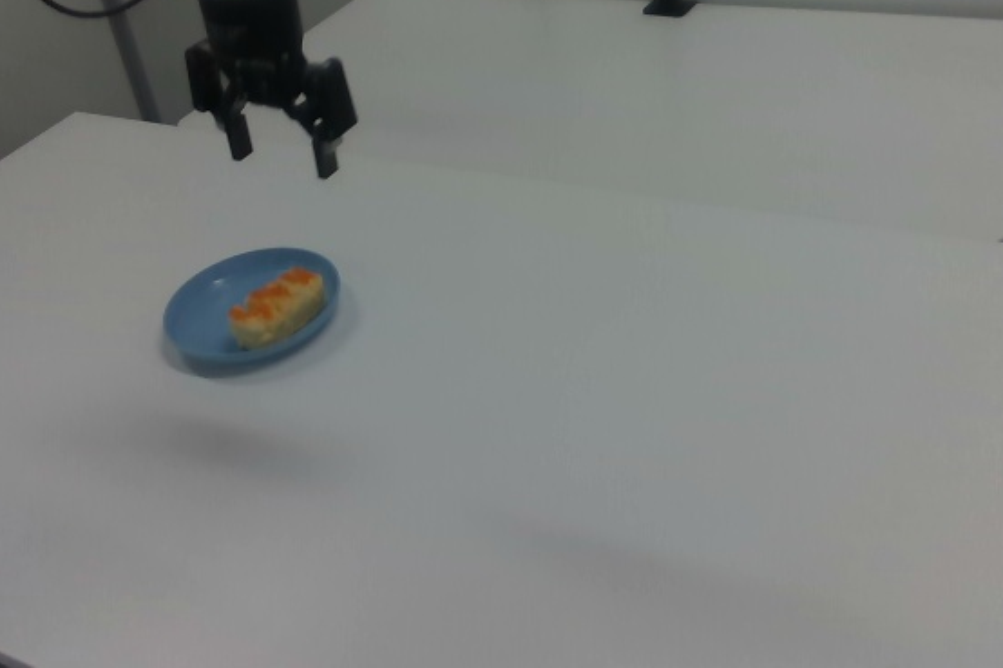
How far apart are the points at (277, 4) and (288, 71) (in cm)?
5.5
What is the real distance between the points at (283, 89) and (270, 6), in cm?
7.3
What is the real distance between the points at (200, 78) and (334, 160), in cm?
13.4
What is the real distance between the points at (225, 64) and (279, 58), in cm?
5.9
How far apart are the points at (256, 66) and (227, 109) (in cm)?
6.2
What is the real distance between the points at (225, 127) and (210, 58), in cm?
6.1
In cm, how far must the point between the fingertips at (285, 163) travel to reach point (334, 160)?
5.9
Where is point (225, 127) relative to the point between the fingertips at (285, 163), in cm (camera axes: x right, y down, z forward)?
-5.0, -3.1, -0.5
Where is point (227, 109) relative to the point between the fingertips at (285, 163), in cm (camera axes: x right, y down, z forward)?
-4.5, -4.5, -2.0
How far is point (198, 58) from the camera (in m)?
0.91
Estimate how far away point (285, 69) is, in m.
0.87
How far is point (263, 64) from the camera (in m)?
0.88
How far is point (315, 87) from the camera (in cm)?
86.7
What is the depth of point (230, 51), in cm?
85.4
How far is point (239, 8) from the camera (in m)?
0.83
